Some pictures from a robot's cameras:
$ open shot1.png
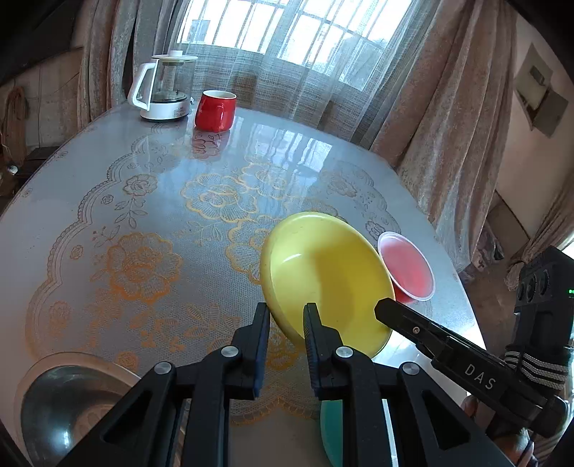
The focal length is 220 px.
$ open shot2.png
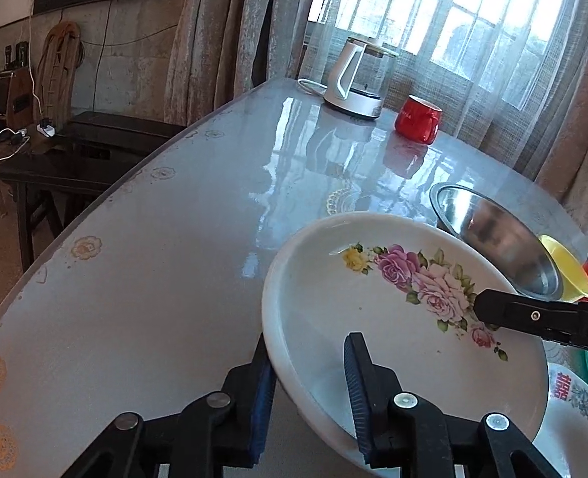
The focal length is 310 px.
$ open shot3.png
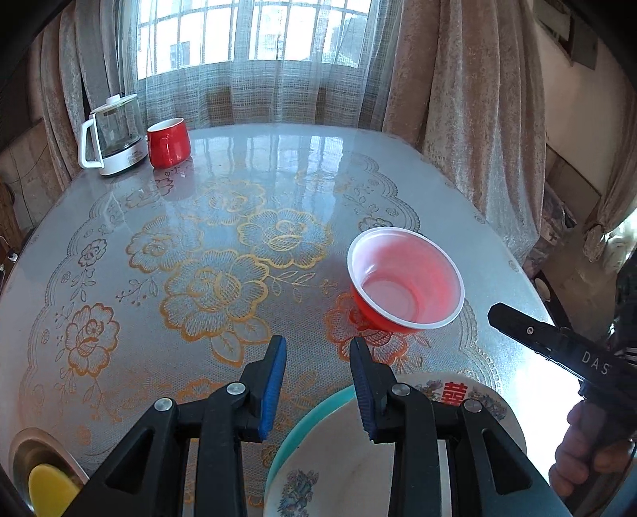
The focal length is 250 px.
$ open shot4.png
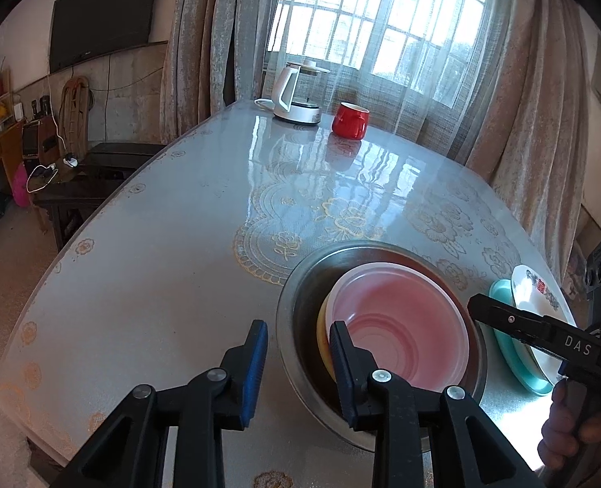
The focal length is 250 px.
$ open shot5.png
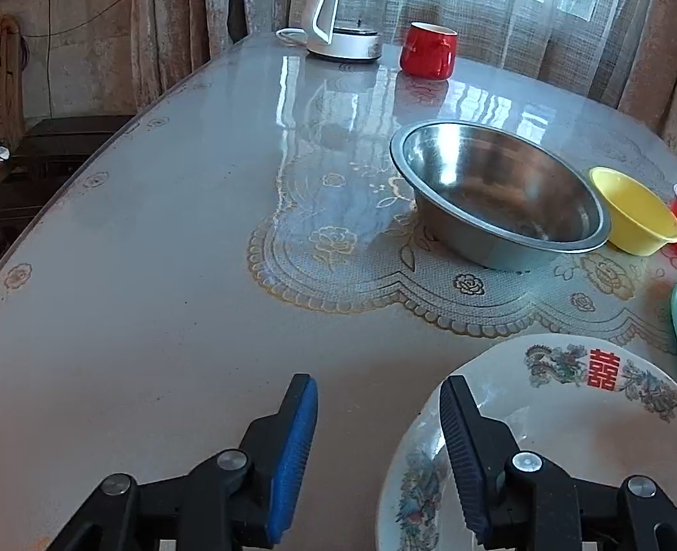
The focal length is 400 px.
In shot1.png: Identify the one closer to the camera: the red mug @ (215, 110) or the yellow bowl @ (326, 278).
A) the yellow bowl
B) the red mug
A

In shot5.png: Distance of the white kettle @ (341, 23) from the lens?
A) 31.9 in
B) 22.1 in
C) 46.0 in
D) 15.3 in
B

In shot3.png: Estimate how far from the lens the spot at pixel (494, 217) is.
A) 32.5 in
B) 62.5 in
A

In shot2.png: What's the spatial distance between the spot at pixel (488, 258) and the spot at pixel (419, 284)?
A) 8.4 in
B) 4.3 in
A

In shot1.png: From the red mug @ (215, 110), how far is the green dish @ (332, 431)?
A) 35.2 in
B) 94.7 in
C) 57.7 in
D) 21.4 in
D

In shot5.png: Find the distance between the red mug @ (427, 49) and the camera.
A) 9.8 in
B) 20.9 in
B

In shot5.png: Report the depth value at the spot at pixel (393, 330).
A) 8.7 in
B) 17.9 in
A

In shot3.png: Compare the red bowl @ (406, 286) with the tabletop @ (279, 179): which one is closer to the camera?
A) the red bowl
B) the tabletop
A

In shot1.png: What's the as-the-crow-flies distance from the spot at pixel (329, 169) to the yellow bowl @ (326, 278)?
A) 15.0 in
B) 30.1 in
A

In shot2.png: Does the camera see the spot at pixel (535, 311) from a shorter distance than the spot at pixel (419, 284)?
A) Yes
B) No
A

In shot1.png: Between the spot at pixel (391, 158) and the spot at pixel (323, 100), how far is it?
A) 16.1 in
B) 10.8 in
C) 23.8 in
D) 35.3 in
A

